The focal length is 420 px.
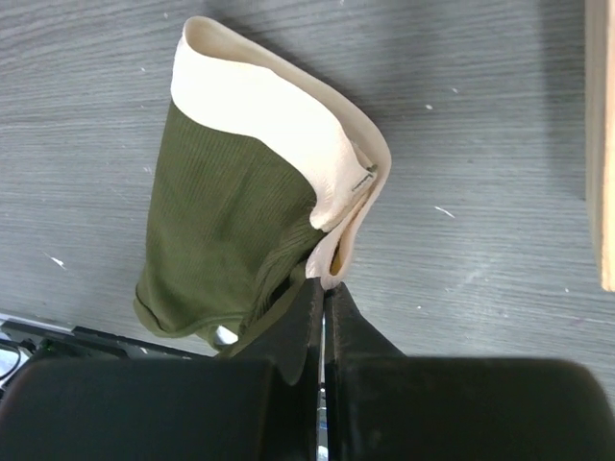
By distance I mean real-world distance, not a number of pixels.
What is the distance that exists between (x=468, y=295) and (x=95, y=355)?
0.406 meters

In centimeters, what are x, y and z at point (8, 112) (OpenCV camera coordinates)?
(-18.4, -7.3, 26.6)

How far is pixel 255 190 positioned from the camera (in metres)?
0.213

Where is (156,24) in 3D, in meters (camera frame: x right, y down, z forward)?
(-0.066, -0.090, 0.186)

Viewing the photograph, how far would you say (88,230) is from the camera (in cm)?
31.9

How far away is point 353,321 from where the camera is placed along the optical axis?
100 millimetres

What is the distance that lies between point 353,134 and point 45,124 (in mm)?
198

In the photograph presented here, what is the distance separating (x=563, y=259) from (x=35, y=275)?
440mm

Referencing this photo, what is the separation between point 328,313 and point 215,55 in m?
0.121

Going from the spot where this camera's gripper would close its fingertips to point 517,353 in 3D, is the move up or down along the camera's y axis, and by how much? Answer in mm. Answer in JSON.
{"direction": "down", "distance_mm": 51}

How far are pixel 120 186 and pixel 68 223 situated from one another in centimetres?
8.5

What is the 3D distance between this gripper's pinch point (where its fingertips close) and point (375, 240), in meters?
0.075

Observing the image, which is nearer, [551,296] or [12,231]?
[551,296]

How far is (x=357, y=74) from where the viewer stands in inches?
6.49

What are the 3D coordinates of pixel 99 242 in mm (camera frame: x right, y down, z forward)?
(-158, 9, 324)

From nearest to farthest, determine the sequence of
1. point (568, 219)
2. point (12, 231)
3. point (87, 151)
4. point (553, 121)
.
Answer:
point (553, 121), point (568, 219), point (87, 151), point (12, 231)

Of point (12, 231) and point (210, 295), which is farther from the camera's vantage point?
point (12, 231)

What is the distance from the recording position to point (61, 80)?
0.230 m

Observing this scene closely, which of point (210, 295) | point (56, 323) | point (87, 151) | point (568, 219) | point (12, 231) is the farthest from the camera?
point (56, 323)

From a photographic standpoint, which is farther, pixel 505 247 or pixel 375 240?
pixel 375 240

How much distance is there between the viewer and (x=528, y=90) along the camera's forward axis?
0.471 ft

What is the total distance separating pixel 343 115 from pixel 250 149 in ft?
0.163

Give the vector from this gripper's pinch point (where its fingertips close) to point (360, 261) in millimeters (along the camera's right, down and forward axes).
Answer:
(24, -3, 81)

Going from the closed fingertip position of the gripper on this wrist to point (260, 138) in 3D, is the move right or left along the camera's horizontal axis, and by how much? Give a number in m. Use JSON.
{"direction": "left", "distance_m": 0.027}

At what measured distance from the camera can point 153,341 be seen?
1.331ft

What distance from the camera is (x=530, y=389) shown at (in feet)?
0.104

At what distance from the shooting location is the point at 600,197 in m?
0.114
